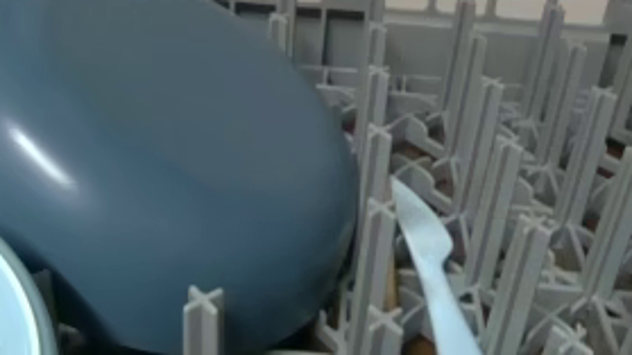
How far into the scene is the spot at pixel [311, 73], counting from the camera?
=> That's 20.2 inches.
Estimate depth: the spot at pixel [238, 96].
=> Roughly 11.8 inches.
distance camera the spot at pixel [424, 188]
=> The camera is 16.1 inches from the spot at pixel [424, 188].
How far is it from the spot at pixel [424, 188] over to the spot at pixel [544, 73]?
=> The distance is about 5.8 inches.
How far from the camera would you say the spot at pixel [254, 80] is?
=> 12.4 inches, roughly.
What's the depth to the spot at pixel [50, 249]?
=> About 9.3 inches from the camera.
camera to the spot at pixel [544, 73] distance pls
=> The spot at pixel [544, 73] sits about 19.4 inches away.
